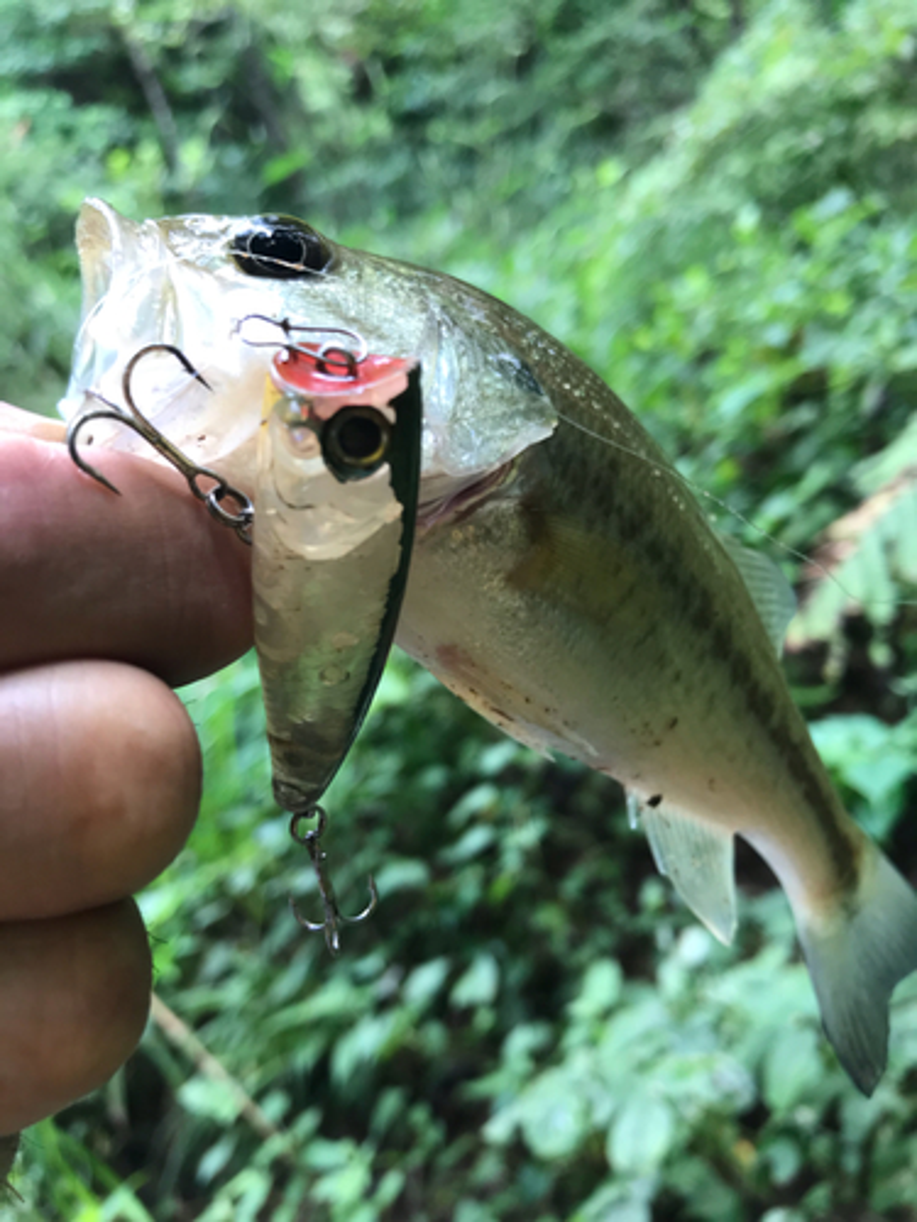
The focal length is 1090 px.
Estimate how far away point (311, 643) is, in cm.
10.3
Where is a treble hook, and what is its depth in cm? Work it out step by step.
Pixel: (162, 446)
Edge pixels: (86, 392), (250, 529)
Size in pixels = √((250 - 86)² + (529 - 392)²) = 214 px
Actual size ≈ 2.2 cm
Distance = focal length · actual size / size in pixels = 1090 · 2.2 / 214 = 11.2 cm
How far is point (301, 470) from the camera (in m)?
0.094
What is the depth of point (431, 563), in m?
0.130
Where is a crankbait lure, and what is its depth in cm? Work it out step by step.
Pixel: (314, 546)
Edge pixels: (294, 326), (333, 951)
Size in pixels = √((333 - 294)² + (951 - 326)²) = 626 px
Actual size ≈ 5.6 cm
Distance = focal length · actual size / size in pixels = 1090 · 5.6 / 626 = 9.8 cm
